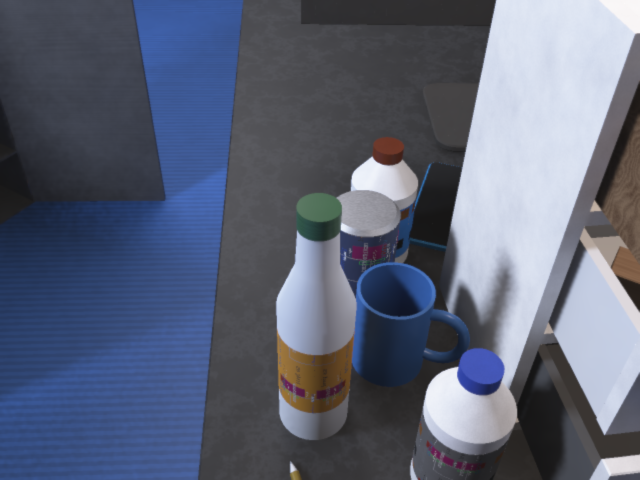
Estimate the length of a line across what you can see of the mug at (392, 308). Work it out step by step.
Physical span: about 10.5 cm
Edge pixels: (373, 266), (420, 369)
Span in the image = sqrt((420 - 373)^2 + (369 - 266)^2) = 113 px
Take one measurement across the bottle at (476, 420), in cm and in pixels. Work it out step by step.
Physical span: about 6.2 cm
Edge pixels: (423, 409), (512, 428)
Span in the image = sqrt((512 - 423)^2 + (428 - 409)^2) = 91 px
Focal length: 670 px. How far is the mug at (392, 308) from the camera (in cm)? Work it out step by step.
Depth = focal length * physical span / span in the image = 670 * 10.5 / 113 = 62.3 cm
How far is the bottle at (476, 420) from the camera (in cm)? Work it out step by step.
Depth = focal length * physical span / span in the image = 670 * 6.2 / 91 = 45.6 cm
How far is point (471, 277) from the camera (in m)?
0.61
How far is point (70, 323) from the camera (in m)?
1.47
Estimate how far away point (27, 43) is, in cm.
148.4
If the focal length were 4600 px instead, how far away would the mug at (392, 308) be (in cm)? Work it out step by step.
Depth = focal length * physical span / span in the image = 4600 * 10.5 / 113 = 427.4 cm
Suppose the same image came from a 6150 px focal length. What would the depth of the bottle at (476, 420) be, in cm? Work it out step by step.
Depth = focal length * physical span / span in the image = 6150 * 6.2 / 91 = 419.0 cm
